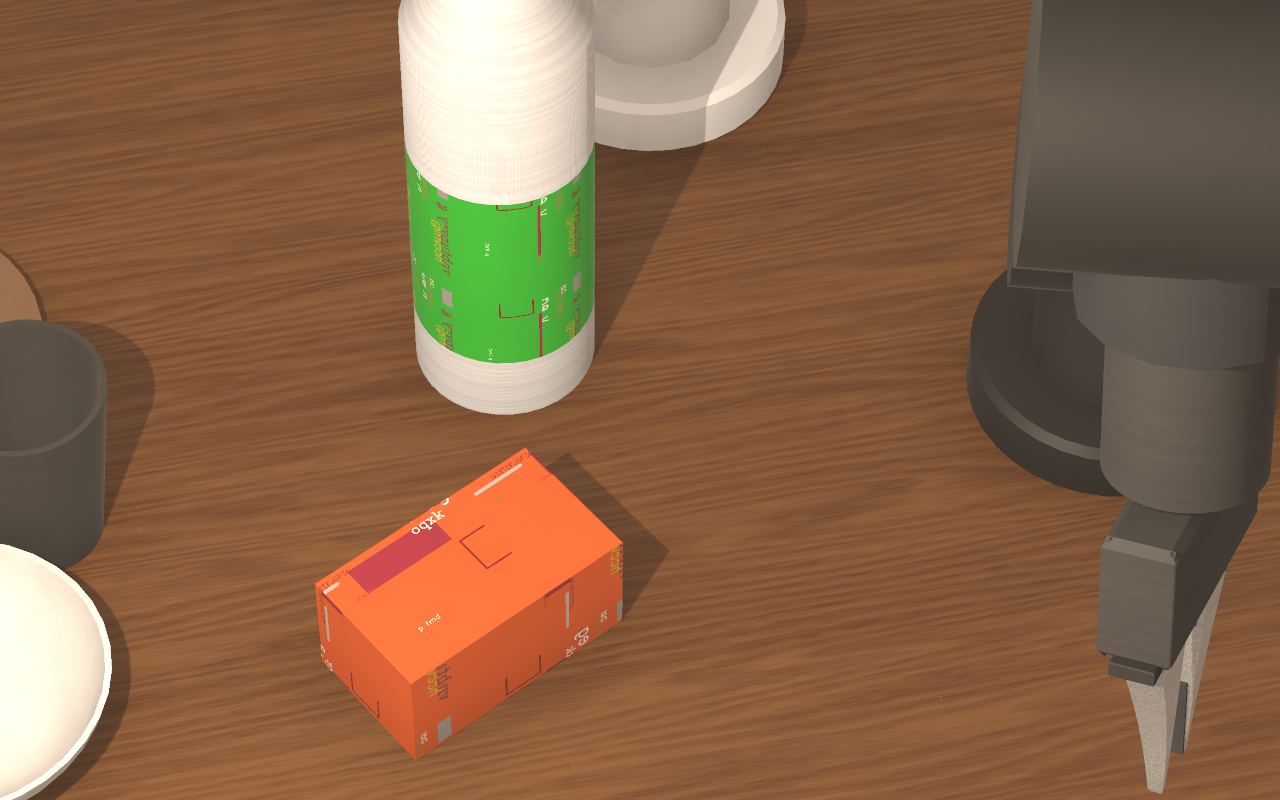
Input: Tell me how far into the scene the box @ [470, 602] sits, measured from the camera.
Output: 1.7 m
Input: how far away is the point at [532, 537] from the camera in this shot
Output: 1.8 m
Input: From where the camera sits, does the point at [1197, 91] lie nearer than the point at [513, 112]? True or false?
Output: true
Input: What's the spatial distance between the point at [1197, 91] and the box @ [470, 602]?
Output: 0.6 m
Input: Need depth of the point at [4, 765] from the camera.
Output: 1.8 m
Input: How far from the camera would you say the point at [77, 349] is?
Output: 1.8 m
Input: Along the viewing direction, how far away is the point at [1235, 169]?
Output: 1.2 m
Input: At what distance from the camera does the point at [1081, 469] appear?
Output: 1.8 m
